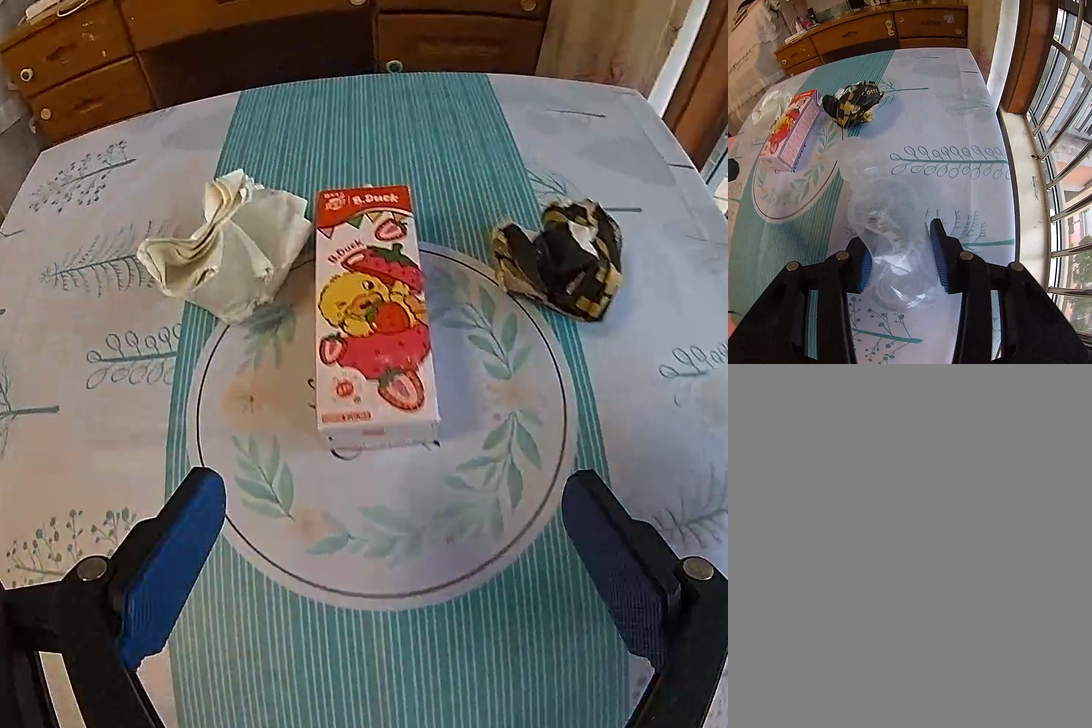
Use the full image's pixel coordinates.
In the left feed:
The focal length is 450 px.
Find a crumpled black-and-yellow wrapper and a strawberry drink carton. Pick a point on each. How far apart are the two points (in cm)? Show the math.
Crumpled black-and-yellow wrapper: pixel (561, 261), depth ≈ 20.5 cm
Strawberry drink carton: pixel (374, 315), depth ≈ 19.9 cm
Difference across the image ≈ 9.4 cm
Depth difference = 20.5 - 19.9 = 0.6 cm
Straight-line distance = √(difference across the image² + depth difference²) = √(9.4² + 0.6²) = 9.4 cm
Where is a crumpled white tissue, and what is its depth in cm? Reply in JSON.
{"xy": [229, 254], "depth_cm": 20.8}
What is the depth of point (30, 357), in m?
0.24
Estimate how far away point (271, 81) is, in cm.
78.5
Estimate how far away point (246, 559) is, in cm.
19.1
